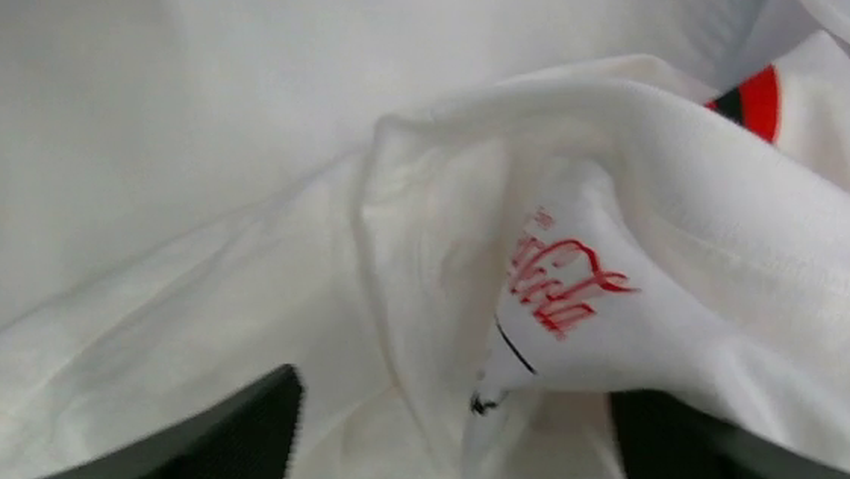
How far am I from the white cloth at (785, 308), measured at the fingertips, in inches? Number only.
Answer:
3.0
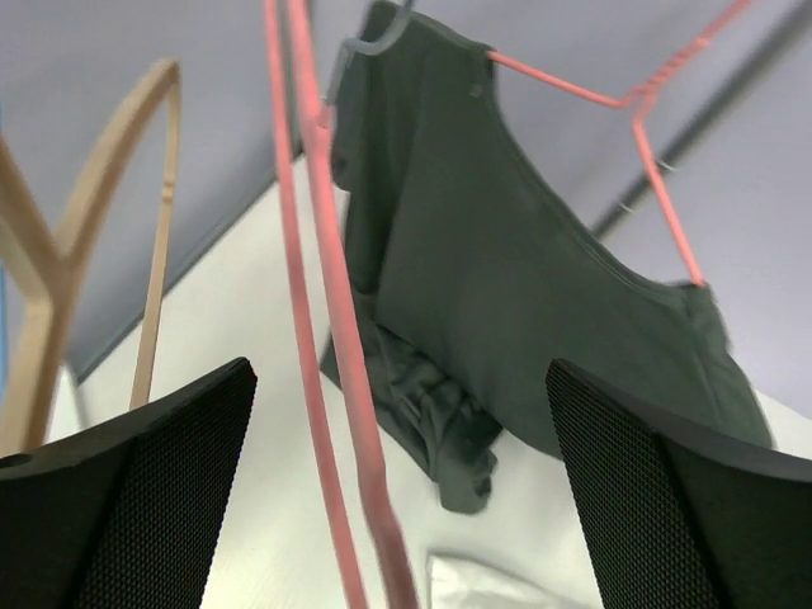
How far am I from the t-shirt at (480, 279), measured at the fingertips, in inches? Number only.
Answer:
10.5
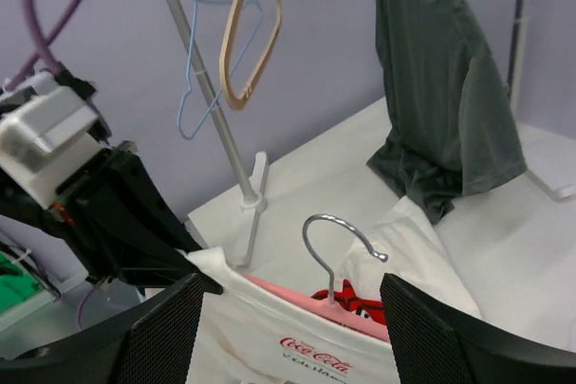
How far am I from the white cloth at (256, 338), measured at the fingertips, in inches? Number only.
Answer:
7.8
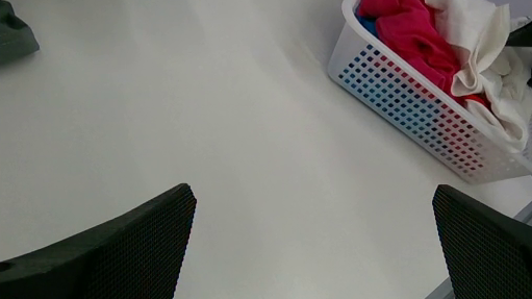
How far am I from the white cloth at (476, 26), measured at the fingertips, in inches? Number only.
Answer:
16.6
